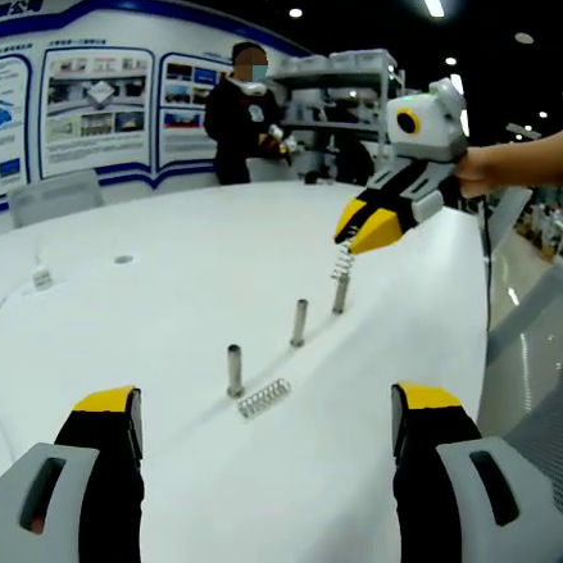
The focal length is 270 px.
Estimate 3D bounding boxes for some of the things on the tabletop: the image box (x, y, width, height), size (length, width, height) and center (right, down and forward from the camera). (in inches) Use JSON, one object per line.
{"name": "metal cylindrical pin", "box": [227, 345, 18, 54], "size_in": [0.5, 0.5, 2.3], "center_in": [-1.5, 3.2, 8.9]}

